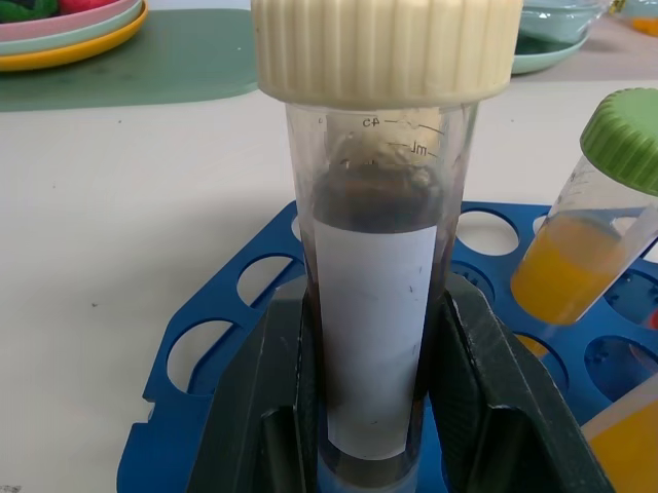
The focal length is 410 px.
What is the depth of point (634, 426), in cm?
8.4
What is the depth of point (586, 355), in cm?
13.8
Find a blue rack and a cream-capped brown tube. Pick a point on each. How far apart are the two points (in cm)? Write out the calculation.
Blue rack: at (590, 362), depth ≈ 14.0 cm
Cream-capped brown tube: at (330, 53), depth ≈ 5.1 cm
Offset across the image ≈ 11.1 cm
Depth offset = 14.0 − 5.1 = 8.9 cm
Total distance = √(offset across the image² + depth offset²) = √(11.1² + 8.9²) = 14.2 cm
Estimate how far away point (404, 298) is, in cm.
6.3
